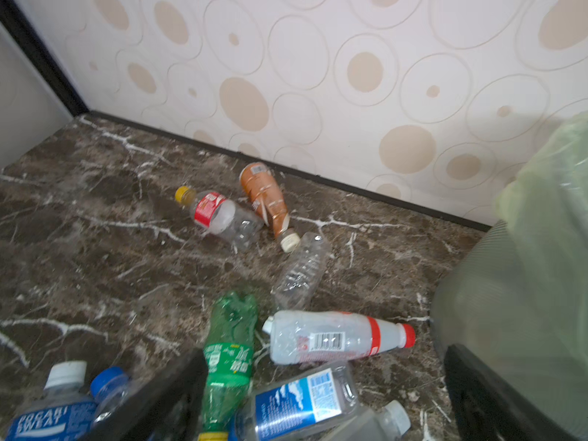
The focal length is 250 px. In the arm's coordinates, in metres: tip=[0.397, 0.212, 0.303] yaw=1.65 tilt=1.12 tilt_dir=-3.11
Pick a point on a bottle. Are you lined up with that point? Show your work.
Bottle: at (307, 336)
Where the gripper would land, going straight down: (304, 398)
Offset right in the image ≈ 0.002 m
Offset up in the image ≈ 0.061 m
Image right, in the arm's axes = (cos(yaw), sin(yaw)) = (cos(1.65), sin(1.65)) = (-0.079, 0.997)
Image up, in the arm's axes = (-sin(yaw), cos(yaw)) = (-0.997, -0.079)
Move = offset right × image right + offset up × image up = 0.002 × (-0.079, 0.997) + 0.061 × (-0.997, -0.079) = (-0.061, -0.003) m
New position = tip + move = (0.397, 0.212) + (-0.061, -0.003) = (0.336, 0.209) m
Distance to move = √((-0.061)² + (-0.003)²) = 0.061 m
Lined up (within 0.02 m)? 0.061 ≥ 0.02, so no
